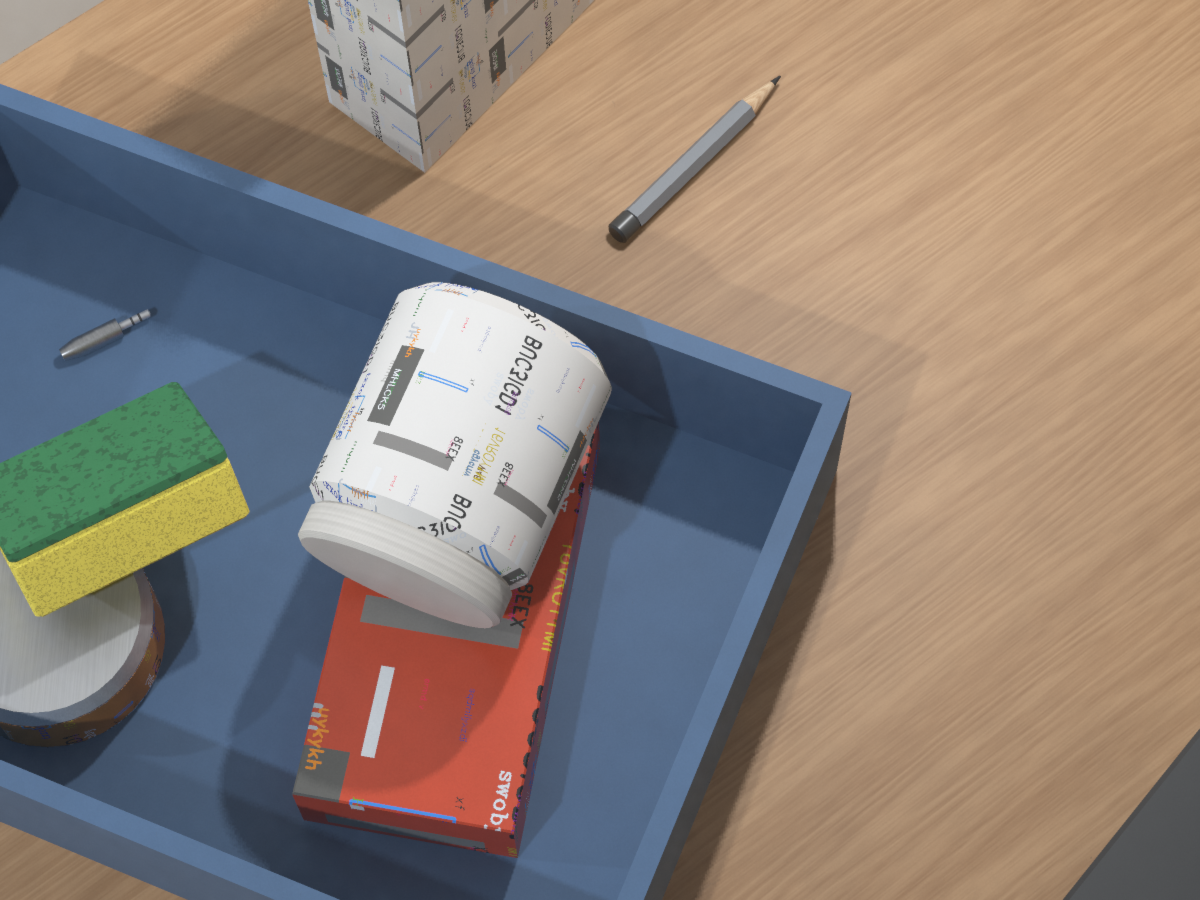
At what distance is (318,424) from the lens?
1.028 meters

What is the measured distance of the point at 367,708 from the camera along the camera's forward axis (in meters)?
0.939

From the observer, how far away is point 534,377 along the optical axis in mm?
896

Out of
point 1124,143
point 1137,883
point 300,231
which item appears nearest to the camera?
point 1137,883

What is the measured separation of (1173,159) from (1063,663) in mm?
237

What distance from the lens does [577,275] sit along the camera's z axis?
3.470ft

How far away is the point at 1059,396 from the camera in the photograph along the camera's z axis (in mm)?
1033

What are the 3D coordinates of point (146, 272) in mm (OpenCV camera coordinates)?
(-192, -75, 1057)

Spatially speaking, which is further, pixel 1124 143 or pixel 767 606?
pixel 1124 143

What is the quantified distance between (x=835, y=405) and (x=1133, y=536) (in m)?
0.147

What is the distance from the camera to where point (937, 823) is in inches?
37.82

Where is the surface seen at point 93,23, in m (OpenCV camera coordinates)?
(-0.225, -0.189, 1.111)

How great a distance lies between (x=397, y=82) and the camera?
3.351 feet

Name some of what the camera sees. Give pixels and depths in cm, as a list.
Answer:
- plug [99,336]: 103.6 cm
- sponge [113,498]: 91.8 cm

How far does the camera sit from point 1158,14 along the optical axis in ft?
3.631

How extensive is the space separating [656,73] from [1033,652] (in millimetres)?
306

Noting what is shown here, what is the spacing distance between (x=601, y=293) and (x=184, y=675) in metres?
0.236

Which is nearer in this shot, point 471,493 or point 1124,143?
point 471,493
